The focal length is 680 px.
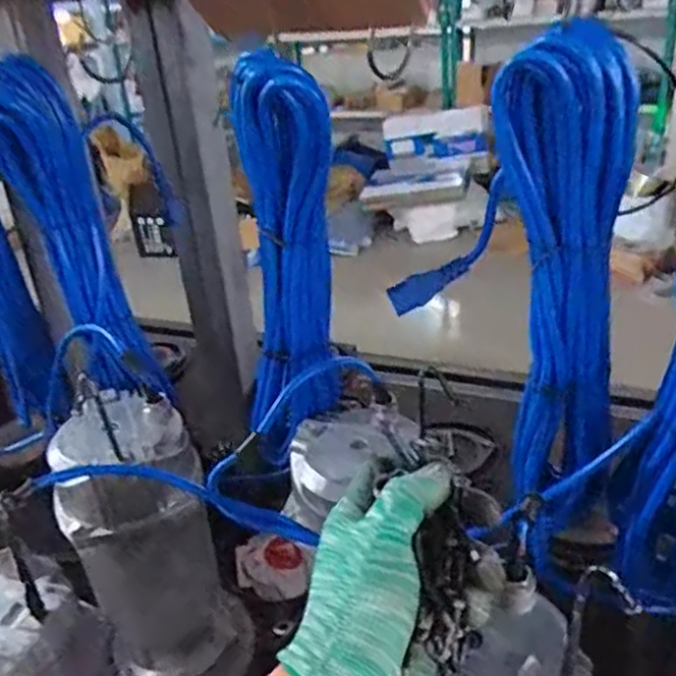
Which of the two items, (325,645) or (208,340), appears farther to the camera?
(208,340)

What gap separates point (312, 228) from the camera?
51.8 cm

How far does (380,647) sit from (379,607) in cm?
1.8

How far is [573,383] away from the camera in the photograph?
480mm

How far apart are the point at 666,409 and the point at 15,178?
53.1cm

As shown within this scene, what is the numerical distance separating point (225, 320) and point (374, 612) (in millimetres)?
716

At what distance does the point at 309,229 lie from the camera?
1.693 ft

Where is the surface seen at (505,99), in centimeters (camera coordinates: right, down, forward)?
(9.3, -13.2, 37.8)

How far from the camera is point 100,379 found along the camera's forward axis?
2.123 ft

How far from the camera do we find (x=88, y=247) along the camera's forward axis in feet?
2.041

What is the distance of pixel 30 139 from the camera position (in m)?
0.549

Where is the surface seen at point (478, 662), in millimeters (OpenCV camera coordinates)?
(80, 185, 388)

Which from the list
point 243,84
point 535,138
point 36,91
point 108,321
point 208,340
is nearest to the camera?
point 535,138

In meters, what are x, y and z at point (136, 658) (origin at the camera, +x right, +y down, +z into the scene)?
(-0.208, 0.331, 0.702)

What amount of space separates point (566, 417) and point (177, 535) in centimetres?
38.8

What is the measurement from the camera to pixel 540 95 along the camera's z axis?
1.252ft

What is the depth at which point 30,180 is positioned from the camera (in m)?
0.569

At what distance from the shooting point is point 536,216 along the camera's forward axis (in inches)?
16.49

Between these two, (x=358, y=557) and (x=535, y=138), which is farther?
(x=535, y=138)

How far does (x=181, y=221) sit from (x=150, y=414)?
13.01 inches

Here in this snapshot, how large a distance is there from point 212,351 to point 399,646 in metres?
0.746

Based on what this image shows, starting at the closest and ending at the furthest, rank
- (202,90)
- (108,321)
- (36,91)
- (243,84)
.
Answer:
1. (243,84)
2. (36,91)
3. (108,321)
4. (202,90)
